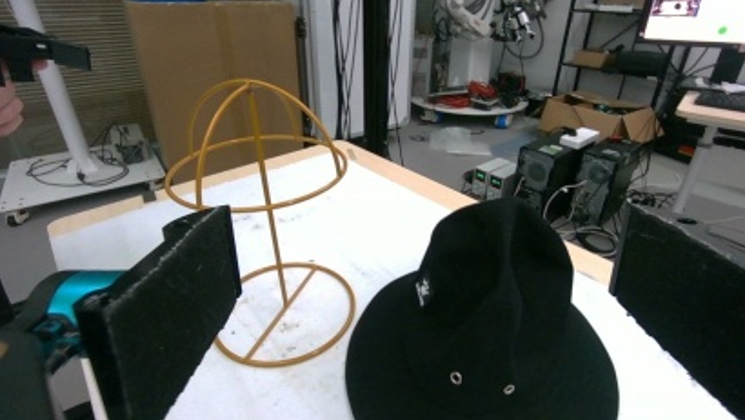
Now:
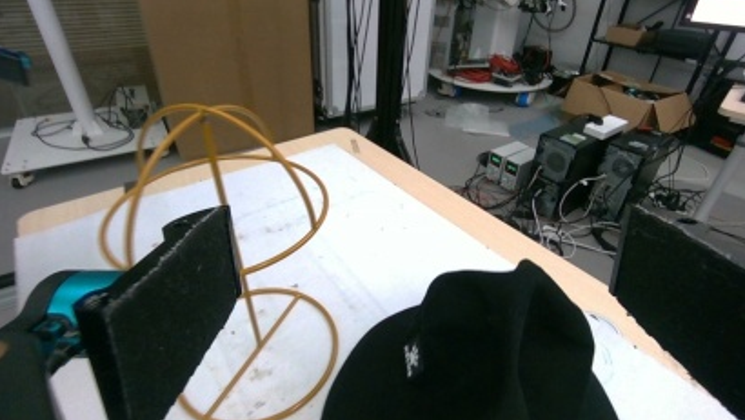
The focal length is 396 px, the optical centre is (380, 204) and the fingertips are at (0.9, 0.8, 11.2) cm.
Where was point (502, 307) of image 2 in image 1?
[494, 221]
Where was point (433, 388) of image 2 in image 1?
[442, 306]
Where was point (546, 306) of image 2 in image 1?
[529, 227]
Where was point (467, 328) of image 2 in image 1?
[468, 248]
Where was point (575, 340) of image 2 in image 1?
[556, 262]
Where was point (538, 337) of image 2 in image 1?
[526, 261]
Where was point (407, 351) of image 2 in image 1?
[419, 286]
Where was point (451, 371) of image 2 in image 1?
[457, 287]
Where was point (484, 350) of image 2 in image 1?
[482, 260]
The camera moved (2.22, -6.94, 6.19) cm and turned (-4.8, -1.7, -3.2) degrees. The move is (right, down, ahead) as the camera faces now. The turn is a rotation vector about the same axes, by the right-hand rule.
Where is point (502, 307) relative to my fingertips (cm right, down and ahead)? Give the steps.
In image 1: (494, 221)
Lens distortion: small
With the camera's turn undone = (494, 221) rotated by (4.8, 1.7, 3.2) degrees = (507, 195)
Parallax in y = 195 - 307 = -112 px
Pixels from centre = 195 - 204 = -9 px
Depth = (focal length * move down - pixels from centre * move ahead) / parallax = (396 * (-6.94) - (-9) * 6.19) / (-112) = (-2748.24 - (-55.71)) / (-112) = -2692.53 / (-112) = 24.0 cm
Right of the camera = (x - centre x) * depth / focal length = (502 - 380) * 24.0 / 396 = 7.4 cm
Down from the camera = (y - centre y) * depth / focal length = (307 - 204) * 24.0 / 396 = 6.2 cm
From the fingertips = (right, down, depth) - fingertips = (7.4, 6.2, 24.0) - (0.9, 0.8, 11.2) = (6.5, 5.4, 12.8) cm
Would the fingertips close on that exact spot? no
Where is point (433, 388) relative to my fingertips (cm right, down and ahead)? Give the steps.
In image 1: (442, 306)
Lens distortion: small
With the camera's turn undone = (442, 306) rotated by (4.8, 1.7, 3.2) degrees = (448, 275)
Parallax in y = 275 - 388 = -113 px
Pixels from centre = 275 - 204 = 71 px
Depth = (focal length * move down - pixels from centre * move ahead) / parallax = (396 * (-6.94) - 71 * 6.19) / (-113) = (-2748.24 - 439.49) / (-113) = -3187.73 / (-113) = 28.2 cm
Right of the camera = (x - centre x) * depth / focal length = (433 - 380) * 28.2 / 396 = 3.8 cm
Down from the camera = (y - centre y) * depth / focal length = (388 - 204) * 28.2 / 396 = 13.1 cm
From the fingertips = (right, down, depth) - fingertips = (3.8, 13.1, 28.2) - (0.9, 0.8, 11.2) = (2.9, 12.3, 17.0) cm
Would the fingertips close on that exact spot? no
